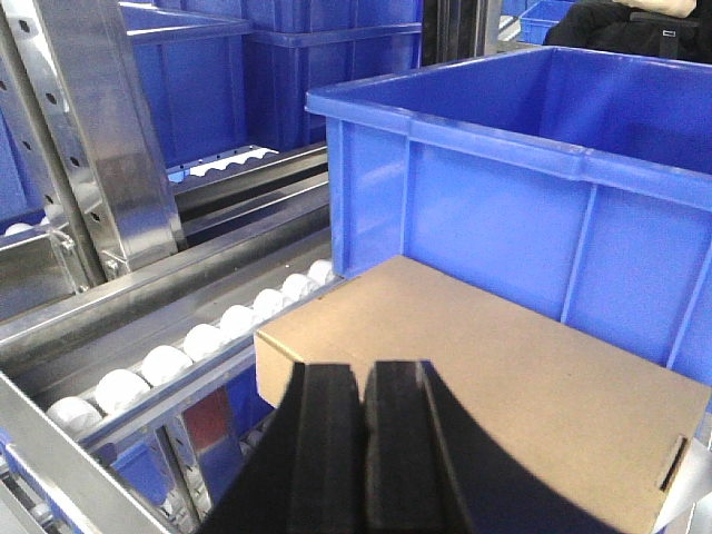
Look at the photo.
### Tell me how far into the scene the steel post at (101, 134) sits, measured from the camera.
40.4 cm

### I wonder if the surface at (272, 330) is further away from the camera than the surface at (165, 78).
No

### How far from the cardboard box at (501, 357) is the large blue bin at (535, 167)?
11.7 cm

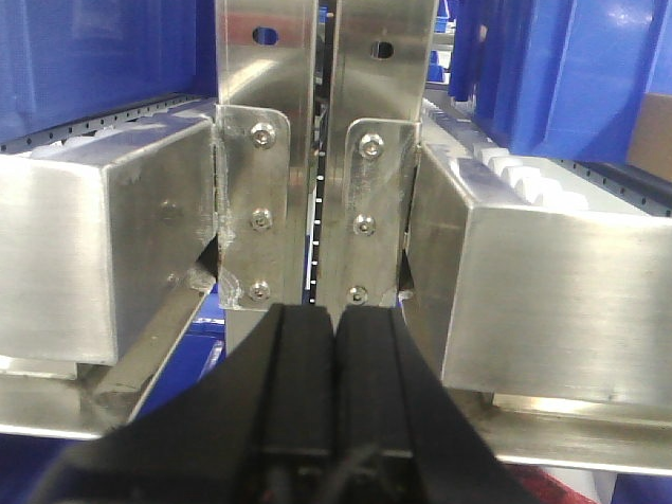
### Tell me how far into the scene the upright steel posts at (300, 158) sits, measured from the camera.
28.7 cm

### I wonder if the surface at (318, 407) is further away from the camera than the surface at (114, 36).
No

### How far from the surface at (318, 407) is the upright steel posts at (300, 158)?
21.9 cm

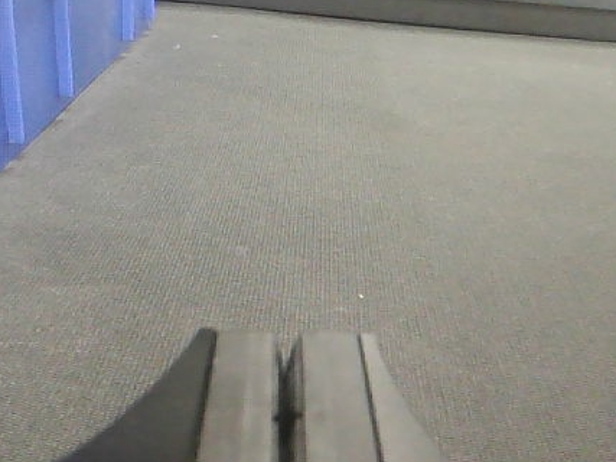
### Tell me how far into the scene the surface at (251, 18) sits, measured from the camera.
110.9 cm

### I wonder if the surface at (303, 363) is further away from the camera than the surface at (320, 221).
No

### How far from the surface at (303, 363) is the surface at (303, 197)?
34.1 cm

